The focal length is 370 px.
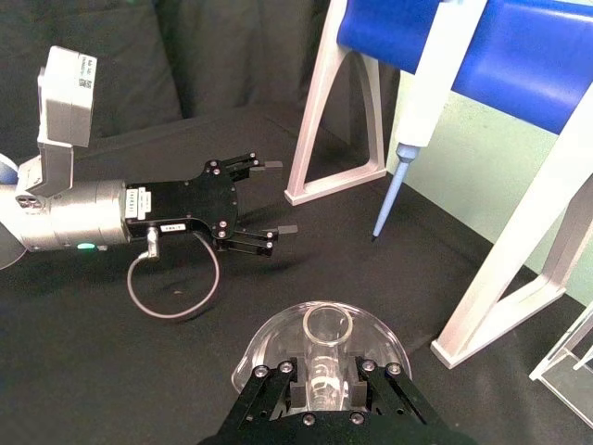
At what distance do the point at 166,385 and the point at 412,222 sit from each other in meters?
0.343

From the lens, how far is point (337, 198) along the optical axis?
52.0 centimetres

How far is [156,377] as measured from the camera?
0.321 meters

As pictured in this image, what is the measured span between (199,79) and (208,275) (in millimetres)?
457

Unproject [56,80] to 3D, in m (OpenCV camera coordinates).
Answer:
(-0.129, -0.077, 0.195)

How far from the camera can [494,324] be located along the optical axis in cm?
35.1

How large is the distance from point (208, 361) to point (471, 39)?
339mm

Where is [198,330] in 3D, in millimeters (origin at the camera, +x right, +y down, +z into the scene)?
(-95, 105, 356)

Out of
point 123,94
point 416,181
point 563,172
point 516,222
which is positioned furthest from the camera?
point 416,181

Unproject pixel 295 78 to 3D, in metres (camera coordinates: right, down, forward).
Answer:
(-0.001, -0.305, 0.767)

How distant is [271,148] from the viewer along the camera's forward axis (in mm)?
633

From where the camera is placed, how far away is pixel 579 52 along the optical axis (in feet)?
0.707

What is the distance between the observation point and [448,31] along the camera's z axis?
254 millimetres

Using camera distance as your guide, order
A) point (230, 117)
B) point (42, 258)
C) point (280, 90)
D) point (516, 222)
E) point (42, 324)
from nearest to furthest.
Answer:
point (516, 222)
point (42, 324)
point (42, 258)
point (230, 117)
point (280, 90)

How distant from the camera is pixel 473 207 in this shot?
809 millimetres

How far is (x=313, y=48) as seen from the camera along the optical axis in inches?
29.20

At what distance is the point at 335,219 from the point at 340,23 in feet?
0.759

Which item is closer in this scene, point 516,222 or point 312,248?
point 516,222

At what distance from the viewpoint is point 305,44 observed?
0.733 m

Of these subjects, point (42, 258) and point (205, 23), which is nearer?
point (42, 258)

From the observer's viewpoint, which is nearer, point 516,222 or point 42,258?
point 516,222

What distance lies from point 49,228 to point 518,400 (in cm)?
41.4

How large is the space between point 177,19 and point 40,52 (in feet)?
0.722
